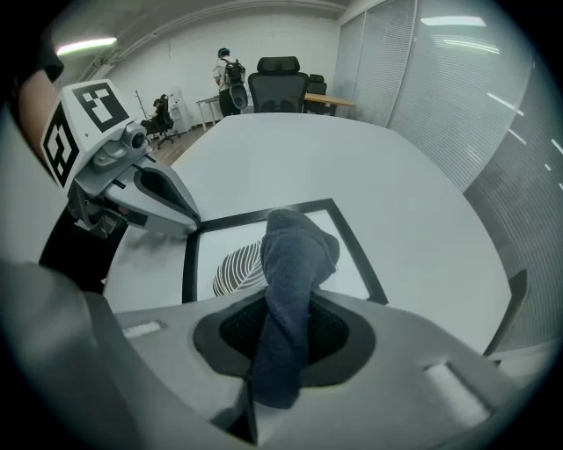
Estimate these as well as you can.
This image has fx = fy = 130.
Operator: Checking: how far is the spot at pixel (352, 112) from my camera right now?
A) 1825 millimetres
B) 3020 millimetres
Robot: A)
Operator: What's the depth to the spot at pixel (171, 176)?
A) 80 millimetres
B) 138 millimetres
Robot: B)
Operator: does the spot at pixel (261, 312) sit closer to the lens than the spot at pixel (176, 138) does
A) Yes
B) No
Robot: A)
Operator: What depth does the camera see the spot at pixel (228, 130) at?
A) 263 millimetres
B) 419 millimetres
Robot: B)
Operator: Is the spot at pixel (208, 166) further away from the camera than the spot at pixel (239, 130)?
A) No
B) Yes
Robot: A)
